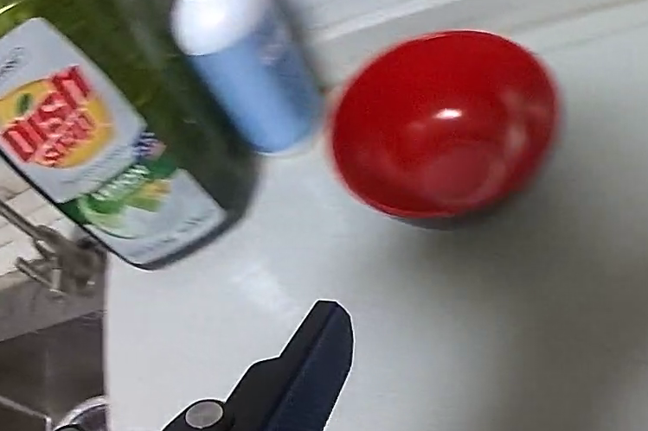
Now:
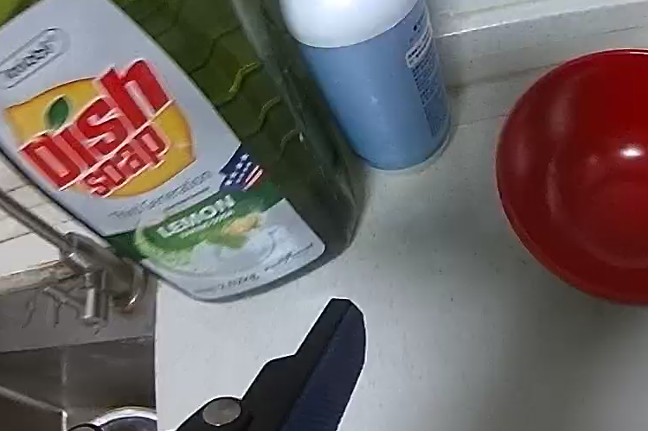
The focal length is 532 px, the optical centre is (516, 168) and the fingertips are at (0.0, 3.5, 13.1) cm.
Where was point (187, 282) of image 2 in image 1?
[122, 246]
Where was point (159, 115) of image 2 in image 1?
[89, 103]
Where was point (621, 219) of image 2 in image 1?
[449, 169]
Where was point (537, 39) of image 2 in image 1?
[383, 37]
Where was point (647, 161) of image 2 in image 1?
[461, 119]
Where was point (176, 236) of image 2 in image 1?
[108, 200]
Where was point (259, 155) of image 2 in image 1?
[164, 136]
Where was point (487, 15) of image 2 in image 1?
[344, 24]
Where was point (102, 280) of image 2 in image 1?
[65, 264]
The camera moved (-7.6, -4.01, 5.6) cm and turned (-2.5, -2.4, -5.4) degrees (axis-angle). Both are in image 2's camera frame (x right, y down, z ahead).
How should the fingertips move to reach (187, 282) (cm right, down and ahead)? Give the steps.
In image 1: (122, 246)
Lens distortion: too large to triangulate
Depth ≈ 21.0 cm
Right of the camera ≈ -15.4 cm
Down from the camera ≈ 5.3 cm
Offset = (right, down, depth) - fingertips = (-15.4, 5.3, 21.0) - (0.0, 3.5, 13.1) = (-15.4, 1.8, 7.9) cm
Between the fingers? no
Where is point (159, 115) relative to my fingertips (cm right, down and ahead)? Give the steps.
In image 1: (89, 103)
Lens distortion: too large to triangulate
Depth ≈ 13.6 cm
Right of the camera ≈ -10.9 cm
Down from the camera ≈ -1.6 cm
Offset = (right, down, depth) - fingertips = (-10.9, -1.6, 13.6) - (0.0, 3.5, 13.1) = (-10.9, -5.1, 0.5) cm
Between the fingers? no
